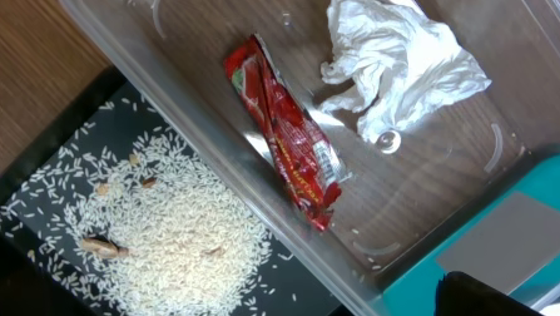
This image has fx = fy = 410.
- depth of the surface at x=504, y=94
- 13 in
- which is deeper the surface at x=99, y=108 or the surface at x=348, y=257
- the surface at x=348, y=257
- How far back from the surface at x=135, y=65 is the surface at x=6, y=102 along the optical axis?
- 3 in
- Along the viewing direction, how far away is the surface at x=133, y=222?
- 12 in
- what is distance of the surface at x=20, y=189 to the camera
- 11 in
